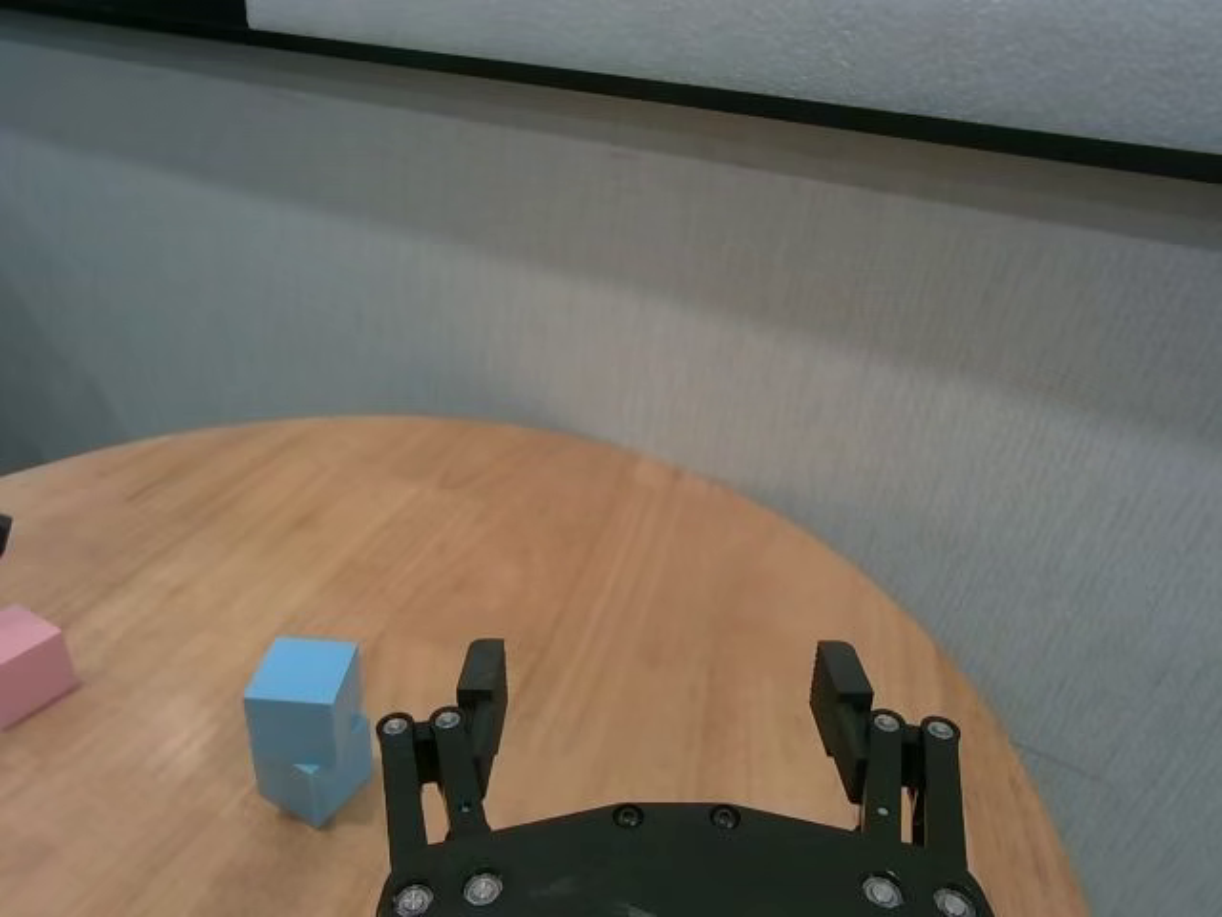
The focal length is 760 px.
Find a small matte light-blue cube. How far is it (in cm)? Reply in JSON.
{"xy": [302, 692], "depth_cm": 25.0}
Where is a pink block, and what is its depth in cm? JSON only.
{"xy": [35, 667], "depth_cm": 29.7}
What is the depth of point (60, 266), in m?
0.86
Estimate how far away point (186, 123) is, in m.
0.67
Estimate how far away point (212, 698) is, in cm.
31.9
